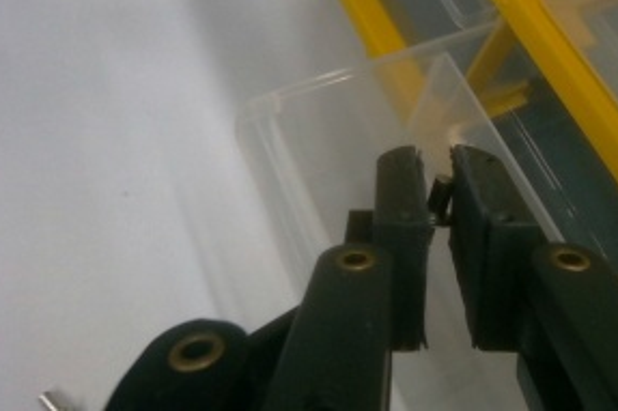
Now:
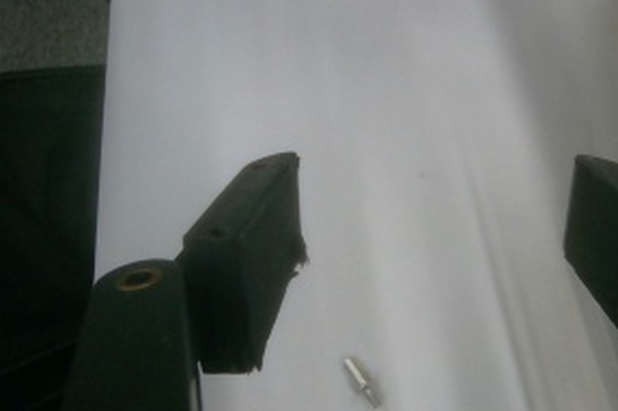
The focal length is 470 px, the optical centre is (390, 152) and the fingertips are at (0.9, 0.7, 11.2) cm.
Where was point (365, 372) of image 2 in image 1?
[63, 403]
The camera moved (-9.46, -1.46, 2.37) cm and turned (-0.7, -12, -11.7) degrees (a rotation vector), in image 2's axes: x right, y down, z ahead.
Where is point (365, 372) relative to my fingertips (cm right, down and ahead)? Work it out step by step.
Match in image 1: (63, 403)
Lens distortion: small
Without the rotation = (63, 403) rotated by (0.7, 12, 11.7) degrees = (157, 313)
Shift in x = 157 - 365 = -208 px
Pixels from centre = 157 - 390 = -233 px
Depth = (focal length · move right - pixels from centre · move ahead) / shift = (470 · (-9.46) - (-233) · 2.37) / (-208) = (-4446.2 - (-552.21)) / (-208) = -3893.99 / (-208) = 18.7 cm
Right of the camera = (x - centre x) · depth / focal length = (365 - 390) · 18.7 / 470 = -1.0 cm
Down from the camera = (y - centre y) · depth / focal length = (372 - 152) · 18.7 / 470 = 8.8 cm
Offset = (right, down, depth) - fingertips = (-1.0, 8.8, 18.7) - (0.9, 0.7, 11.2) = (-1.9, 8.1, 7.5) cm
Between the fingers? no
